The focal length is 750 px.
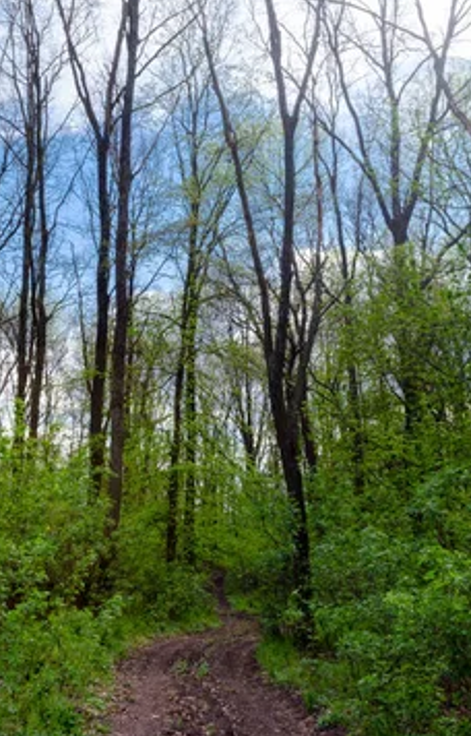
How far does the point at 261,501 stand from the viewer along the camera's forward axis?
1461cm

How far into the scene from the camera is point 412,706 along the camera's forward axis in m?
7.30

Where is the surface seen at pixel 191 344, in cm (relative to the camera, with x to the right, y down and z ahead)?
(-137, -77, 2304)

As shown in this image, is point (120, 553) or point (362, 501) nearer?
point (362, 501)

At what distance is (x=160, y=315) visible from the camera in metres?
23.0

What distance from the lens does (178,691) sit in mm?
10696

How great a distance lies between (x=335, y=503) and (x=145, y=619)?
20.2 ft

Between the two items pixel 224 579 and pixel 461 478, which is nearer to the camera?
pixel 461 478

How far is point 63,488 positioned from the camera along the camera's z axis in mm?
11657

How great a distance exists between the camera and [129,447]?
2120 centimetres

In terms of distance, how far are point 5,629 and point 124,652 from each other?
564cm

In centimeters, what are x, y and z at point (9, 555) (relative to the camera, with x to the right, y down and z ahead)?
(-246, 200, 837)

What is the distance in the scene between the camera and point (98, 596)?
49.2 ft

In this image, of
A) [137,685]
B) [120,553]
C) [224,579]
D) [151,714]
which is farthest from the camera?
[224,579]

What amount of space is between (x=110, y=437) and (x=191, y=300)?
6244mm

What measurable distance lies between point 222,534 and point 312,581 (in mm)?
8108

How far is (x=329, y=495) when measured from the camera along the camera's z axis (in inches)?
557

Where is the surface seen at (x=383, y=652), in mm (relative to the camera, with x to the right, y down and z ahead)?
(1437, 2735, 7744)

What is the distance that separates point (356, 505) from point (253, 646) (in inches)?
145

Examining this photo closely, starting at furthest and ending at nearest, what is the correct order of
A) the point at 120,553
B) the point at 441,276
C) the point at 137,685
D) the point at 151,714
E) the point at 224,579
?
the point at 224,579
the point at 120,553
the point at 441,276
the point at 137,685
the point at 151,714

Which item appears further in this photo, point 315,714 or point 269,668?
point 269,668

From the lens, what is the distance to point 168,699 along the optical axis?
10.2 meters

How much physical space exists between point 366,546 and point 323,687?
6.84 ft
